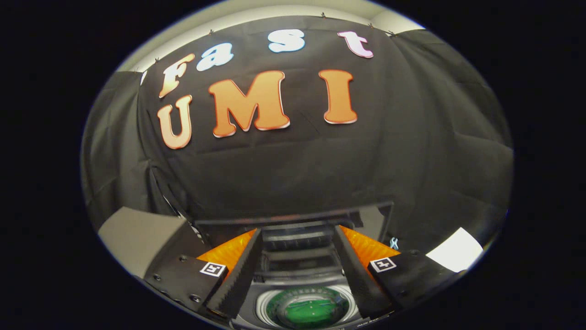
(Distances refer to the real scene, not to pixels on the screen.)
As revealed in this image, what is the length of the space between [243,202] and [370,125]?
84.1 cm

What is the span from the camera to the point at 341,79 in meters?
0.585

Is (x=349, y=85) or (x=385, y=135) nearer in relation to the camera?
(x=349, y=85)

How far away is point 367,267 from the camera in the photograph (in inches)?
2.75

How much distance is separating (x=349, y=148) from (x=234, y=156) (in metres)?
0.571

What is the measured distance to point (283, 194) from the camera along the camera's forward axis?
77.4 centimetres

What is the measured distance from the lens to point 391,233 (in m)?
0.893

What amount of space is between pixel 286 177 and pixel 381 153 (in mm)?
529

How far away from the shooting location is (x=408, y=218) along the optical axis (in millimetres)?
812

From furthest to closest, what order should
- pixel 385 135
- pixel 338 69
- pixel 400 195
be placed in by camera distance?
pixel 400 195 → pixel 385 135 → pixel 338 69

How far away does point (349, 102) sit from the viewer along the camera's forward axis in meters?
0.626

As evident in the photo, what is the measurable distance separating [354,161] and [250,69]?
0.760 m

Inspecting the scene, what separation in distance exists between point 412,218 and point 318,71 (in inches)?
48.39

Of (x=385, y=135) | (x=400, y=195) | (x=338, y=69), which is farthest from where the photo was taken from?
(x=400, y=195)

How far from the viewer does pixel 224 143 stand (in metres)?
0.679

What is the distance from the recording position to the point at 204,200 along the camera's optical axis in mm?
844

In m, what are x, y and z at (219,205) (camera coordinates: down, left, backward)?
(0.249, 0.488, -0.844)

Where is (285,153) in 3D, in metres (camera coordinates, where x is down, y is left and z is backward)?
(-0.095, 0.053, -0.702)

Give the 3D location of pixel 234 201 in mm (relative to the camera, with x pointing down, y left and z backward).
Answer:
(203, 368, -813)

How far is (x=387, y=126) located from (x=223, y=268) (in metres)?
0.867

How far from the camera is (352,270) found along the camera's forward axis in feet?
0.256

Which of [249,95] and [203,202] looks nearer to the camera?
[249,95]

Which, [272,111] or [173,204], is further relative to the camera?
[173,204]
